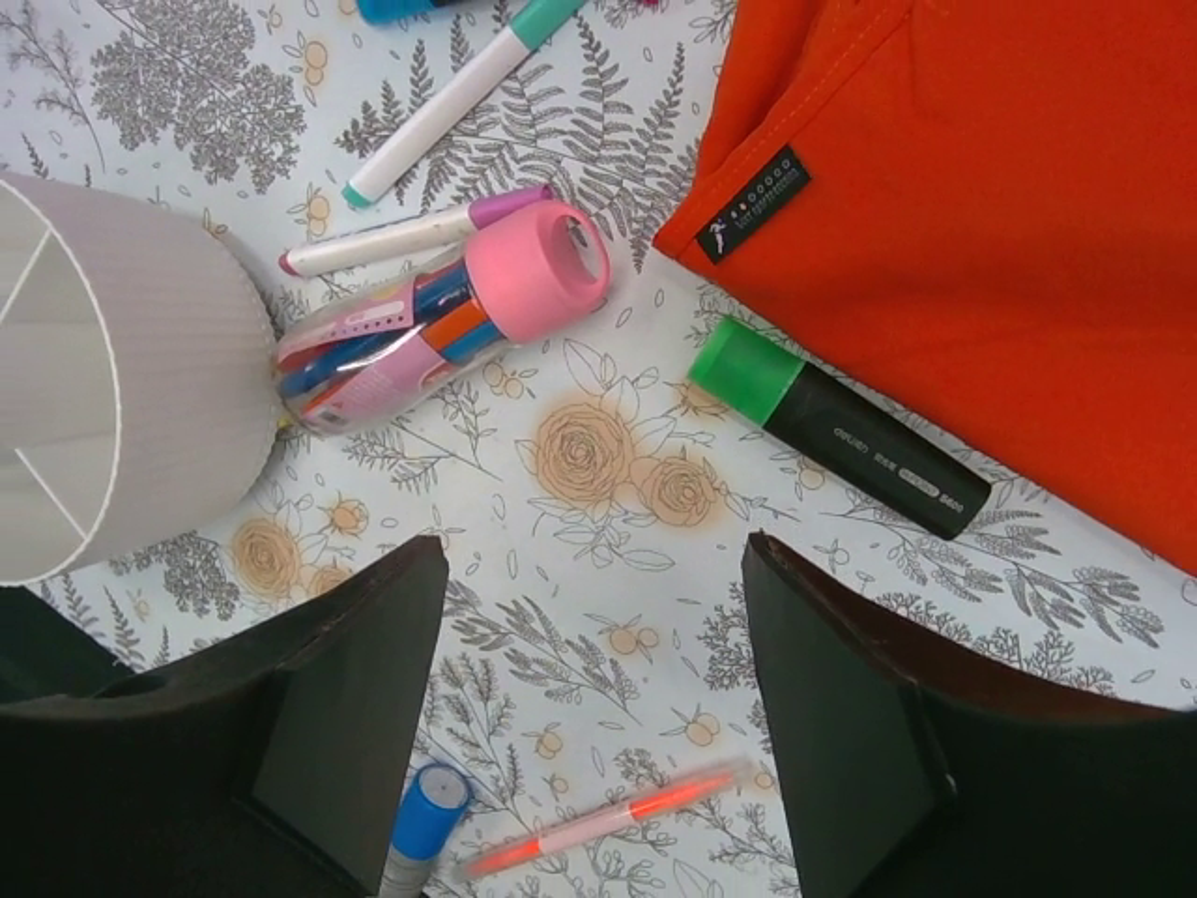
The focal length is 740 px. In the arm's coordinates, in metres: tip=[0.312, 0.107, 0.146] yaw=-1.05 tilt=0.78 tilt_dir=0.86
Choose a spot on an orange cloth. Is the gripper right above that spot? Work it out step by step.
Orange cloth: at (982, 253)
Where the gripper would land: (708, 461)
Error right in the picture ≈ 0.082 m
Error up in the picture ≈ 0.068 m
Picture right, in the arm's axes = (cos(yaw), sin(yaw)) = (cos(-1.05), sin(-1.05)) = (0.498, -0.867)
Picture up, in the arm's axes = (-sin(yaw), cos(yaw)) = (0.867, 0.498)
Move = error right · picture right + error up · picture up = 0.082 · (0.498, -0.867) + 0.068 · (0.867, 0.498) = (0.100, -0.037) m
Target = tip + move = (0.312, 0.107) + (0.100, -0.037) = (0.412, 0.070) m
Length of the move = √(0.100² + (-0.037)²) = 0.107 m
Lined up (within 0.02 m)? 0.107 ≥ 0.02, so no
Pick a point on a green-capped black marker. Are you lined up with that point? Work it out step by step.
Green-capped black marker: at (778, 391)
Where the gripper would land: (708, 461)
Error right in the picture ≈ 0.026 m
Error up in the picture ≈ 0.027 m
Picture right, in the arm's axes = (cos(yaw), sin(yaw)) = (cos(-1.05), sin(-1.05)) = (0.498, -0.867)
Picture up, in the arm's axes = (-sin(yaw), cos(yaw)) = (0.867, 0.498)
Move = error right · picture right + error up · picture up = 0.026 · (0.498, -0.867) + 0.027 · (0.867, 0.498) = (0.036, -0.009) m
Target = tip + move = (0.312, 0.107) + (0.036, -0.009) = (0.348, 0.098) m
Length of the move = √(0.036² + (-0.009)²) = 0.037 m
Lined up (within 0.02 m)? 0.037 ≥ 0.02, so no
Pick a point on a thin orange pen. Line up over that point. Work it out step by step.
Thin orange pen: at (696, 786)
Where the gripper would land: (708, 461)
Error right in the picture ≈ -0.001 m
Error up in the picture ≈ -0.132 m
Picture right, in the arm's axes = (cos(yaw), sin(yaw)) = (cos(-1.05), sin(-1.05)) = (0.498, -0.867)
Picture up, in the arm's axes = (-sin(yaw), cos(yaw)) = (0.867, 0.498)
Move = error right · picture right + error up · picture up = -0.001 · (0.498, -0.867) + (-0.132) · (0.867, 0.498) = (-0.115, -0.065) m
Target = tip + move = (0.312, 0.107) + (-0.115, -0.065) = (0.197, 0.042) m
Length of the move = √((-0.115)² + (-0.065)²) = 0.132 m
Already lined up (within 0.02 m)? 0.132 ≥ 0.02, so no
